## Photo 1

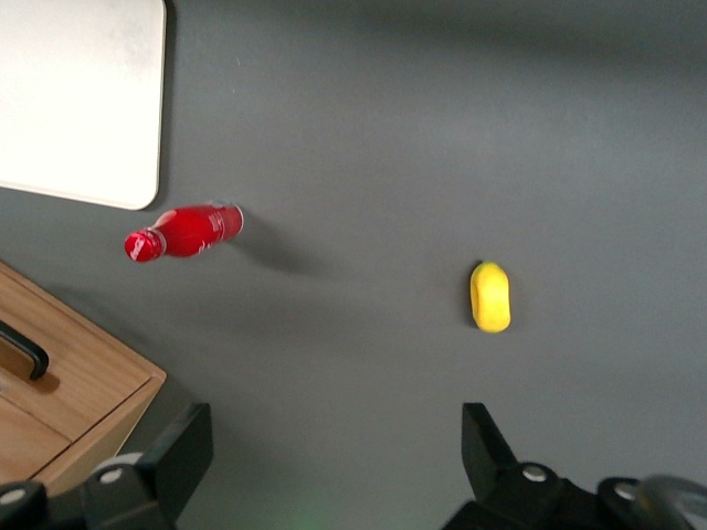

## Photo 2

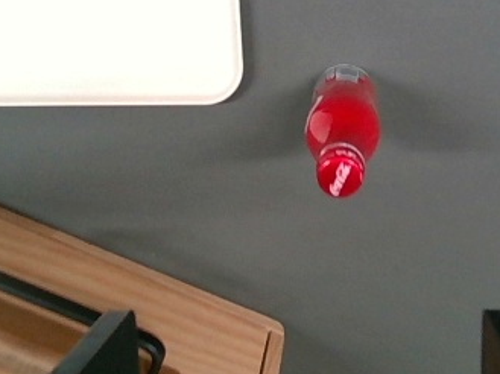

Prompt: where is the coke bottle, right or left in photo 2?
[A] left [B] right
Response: B

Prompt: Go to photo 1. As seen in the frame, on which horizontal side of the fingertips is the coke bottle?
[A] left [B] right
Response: A

